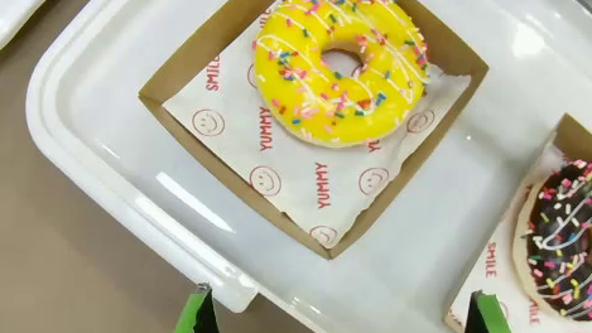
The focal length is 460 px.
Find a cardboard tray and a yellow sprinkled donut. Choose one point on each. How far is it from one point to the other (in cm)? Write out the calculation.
Cardboard tray: at (449, 53), depth: about 24.9 cm
Yellow sprinkled donut: at (326, 107), depth: about 22.3 cm
Difference across the image: about 8.1 cm
Depth difference = 24.9 - 22.3 = 2.6 cm
Total distance = sqrt(difference across the image^2 + depth difference^2) = sqrt(8.1^2 + 2.6^2) = 8.5 cm
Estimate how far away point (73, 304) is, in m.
0.23
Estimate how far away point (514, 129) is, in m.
0.27
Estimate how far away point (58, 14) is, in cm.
25.5
